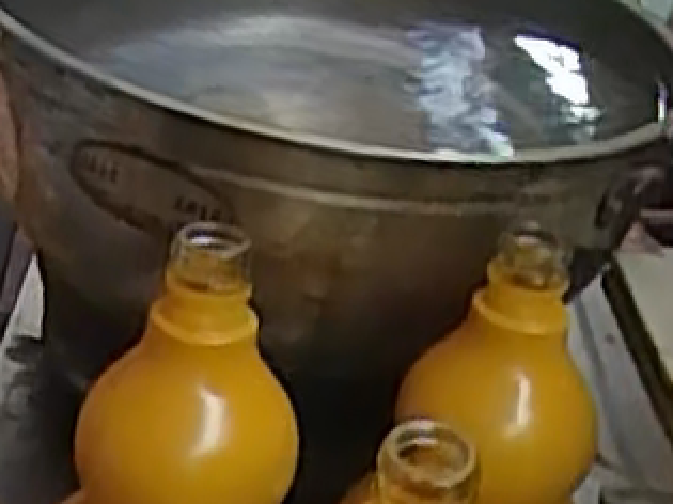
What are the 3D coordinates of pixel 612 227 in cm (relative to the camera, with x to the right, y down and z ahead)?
(10.7, -1.0, 56.0)

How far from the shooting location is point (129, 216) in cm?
51.3

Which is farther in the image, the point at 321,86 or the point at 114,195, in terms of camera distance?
the point at 321,86

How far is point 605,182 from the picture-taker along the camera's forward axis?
1.743ft

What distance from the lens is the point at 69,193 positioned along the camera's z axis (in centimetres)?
53.4

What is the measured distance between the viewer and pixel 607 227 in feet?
1.827

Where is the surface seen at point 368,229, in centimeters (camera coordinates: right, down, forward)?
(1.1, -0.8, 50.8)

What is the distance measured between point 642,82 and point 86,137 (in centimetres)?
28.2

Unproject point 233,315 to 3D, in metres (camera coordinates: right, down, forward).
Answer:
(-0.031, 0.019, 0.442)

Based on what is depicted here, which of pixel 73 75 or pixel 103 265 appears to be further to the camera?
pixel 103 265

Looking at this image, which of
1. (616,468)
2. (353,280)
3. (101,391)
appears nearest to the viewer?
(101,391)

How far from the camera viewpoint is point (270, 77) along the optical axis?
62.9 cm

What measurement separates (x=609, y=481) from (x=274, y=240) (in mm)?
256

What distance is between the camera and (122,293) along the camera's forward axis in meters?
0.554

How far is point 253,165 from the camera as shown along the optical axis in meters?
0.484

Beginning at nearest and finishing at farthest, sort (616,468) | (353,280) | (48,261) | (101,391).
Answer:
(101,391) → (353,280) → (48,261) → (616,468)

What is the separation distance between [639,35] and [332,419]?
0.725 feet

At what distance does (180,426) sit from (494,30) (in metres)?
0.350

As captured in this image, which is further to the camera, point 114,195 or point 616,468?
point 616,468

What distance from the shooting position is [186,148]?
0.488m

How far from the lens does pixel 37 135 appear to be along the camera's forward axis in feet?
1.744

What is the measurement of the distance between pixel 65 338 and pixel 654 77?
0.289m

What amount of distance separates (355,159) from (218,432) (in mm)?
104
